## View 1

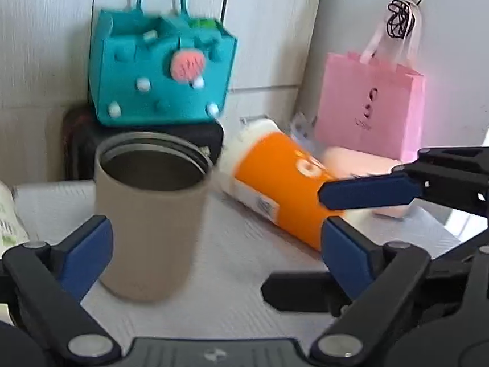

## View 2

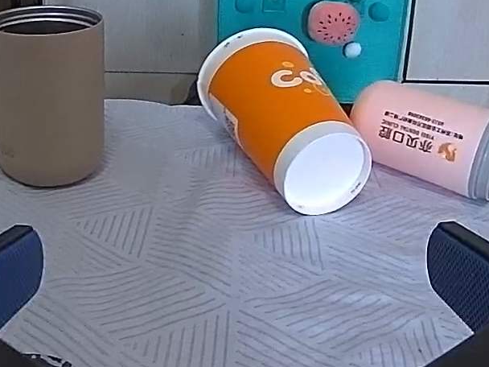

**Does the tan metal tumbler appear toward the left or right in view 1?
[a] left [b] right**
a

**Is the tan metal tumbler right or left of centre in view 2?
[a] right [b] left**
b

